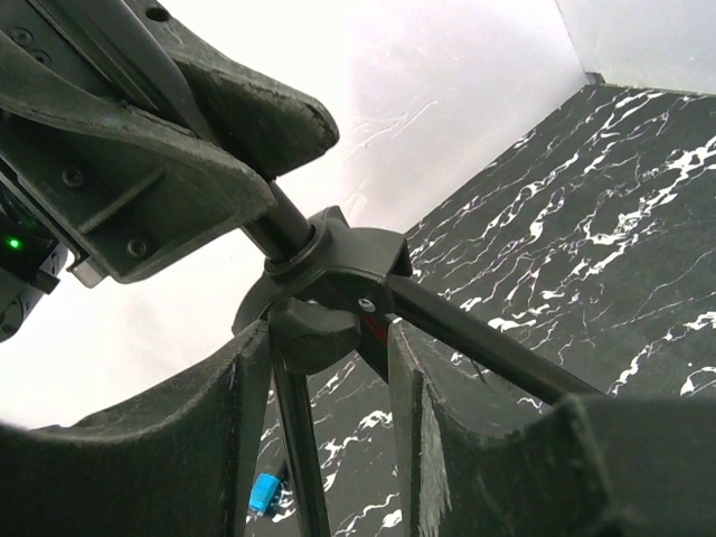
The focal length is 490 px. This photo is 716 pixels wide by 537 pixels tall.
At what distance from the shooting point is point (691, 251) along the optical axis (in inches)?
16.06

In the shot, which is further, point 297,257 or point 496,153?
point 496,153

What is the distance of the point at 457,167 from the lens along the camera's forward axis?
710 millimetres

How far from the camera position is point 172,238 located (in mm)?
156

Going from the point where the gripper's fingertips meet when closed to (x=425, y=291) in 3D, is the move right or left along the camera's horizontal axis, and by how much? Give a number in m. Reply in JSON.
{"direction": "right", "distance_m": 0.031}

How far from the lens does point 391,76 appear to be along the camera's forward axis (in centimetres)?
63.8

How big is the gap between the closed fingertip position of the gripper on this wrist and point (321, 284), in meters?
0.014

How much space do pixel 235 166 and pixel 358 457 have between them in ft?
1.315

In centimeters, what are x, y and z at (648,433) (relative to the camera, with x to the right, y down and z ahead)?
(2.0, 1.1, 3.3)

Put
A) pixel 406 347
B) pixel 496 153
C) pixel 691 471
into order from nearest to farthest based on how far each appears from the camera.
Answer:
pixel 691 471 < pixel 406 347 < pixel 496 153

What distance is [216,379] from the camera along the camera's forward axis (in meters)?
0.094

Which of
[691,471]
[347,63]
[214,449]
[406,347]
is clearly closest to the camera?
[691,471]

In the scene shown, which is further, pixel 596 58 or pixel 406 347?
pixel 596 58

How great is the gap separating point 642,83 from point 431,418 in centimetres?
70.6

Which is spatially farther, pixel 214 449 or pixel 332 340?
pixel 332 340

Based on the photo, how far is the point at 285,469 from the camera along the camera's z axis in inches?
19.74

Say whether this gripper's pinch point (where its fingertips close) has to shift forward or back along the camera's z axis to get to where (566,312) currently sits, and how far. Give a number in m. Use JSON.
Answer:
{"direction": "forward", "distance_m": 0.290}

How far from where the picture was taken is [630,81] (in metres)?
0.642

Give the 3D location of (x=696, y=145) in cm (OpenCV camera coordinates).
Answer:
(34.0, -12.3, 48.7)

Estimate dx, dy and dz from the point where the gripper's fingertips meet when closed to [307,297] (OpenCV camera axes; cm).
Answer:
(-0.6, -1.0, 0.0)

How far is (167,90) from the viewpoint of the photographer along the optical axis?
13.1 centimetres

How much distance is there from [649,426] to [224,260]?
26.20 inches

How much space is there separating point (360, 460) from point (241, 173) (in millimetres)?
397

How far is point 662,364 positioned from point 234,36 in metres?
0.545

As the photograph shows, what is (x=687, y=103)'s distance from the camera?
537 millimetres

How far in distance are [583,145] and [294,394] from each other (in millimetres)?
551

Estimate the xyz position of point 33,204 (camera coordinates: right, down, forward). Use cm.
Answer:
(-11.1, -2.2, 16.3)
